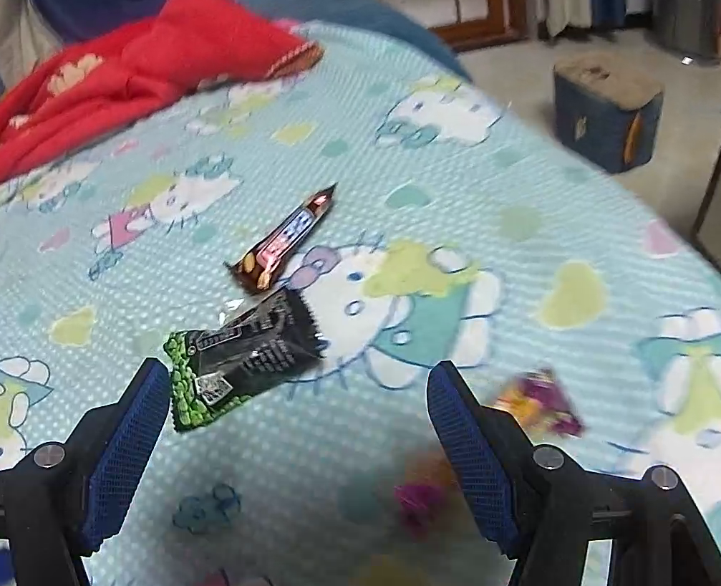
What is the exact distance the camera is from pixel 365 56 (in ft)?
1.278

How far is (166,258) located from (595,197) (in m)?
0.268

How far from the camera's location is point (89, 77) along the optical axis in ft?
1.281

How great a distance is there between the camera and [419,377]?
0.186 metres

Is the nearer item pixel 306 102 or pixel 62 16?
pixel 306 102

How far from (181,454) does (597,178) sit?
280 mm

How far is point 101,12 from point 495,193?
4.407 feet

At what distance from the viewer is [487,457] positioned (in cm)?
8.3

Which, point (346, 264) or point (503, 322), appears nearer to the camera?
point (503, 322)

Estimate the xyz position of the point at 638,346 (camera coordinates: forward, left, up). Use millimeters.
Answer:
(166, -124, -26)

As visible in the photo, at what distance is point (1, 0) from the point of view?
2.158 ft

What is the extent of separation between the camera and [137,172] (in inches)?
13.39

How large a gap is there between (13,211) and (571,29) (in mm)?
2291

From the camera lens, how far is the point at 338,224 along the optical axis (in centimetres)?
25.4

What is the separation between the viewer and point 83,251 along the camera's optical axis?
282 mm

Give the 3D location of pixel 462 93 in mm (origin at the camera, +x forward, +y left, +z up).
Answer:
(324, -87, 158)

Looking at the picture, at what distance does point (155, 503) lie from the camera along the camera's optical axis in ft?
0.522

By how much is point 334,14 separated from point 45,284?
32.88 inches

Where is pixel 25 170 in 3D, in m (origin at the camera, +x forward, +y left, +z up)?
(0.374, 0.373, 0.133)

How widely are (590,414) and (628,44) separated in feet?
7.162

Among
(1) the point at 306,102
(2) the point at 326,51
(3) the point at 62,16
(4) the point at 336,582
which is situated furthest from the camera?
(3) the point at 62,16

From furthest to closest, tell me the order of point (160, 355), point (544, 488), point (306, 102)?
point (306, 102) > point (160, 355) > point (544, 488)

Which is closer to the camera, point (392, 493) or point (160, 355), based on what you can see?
point (392, 493)
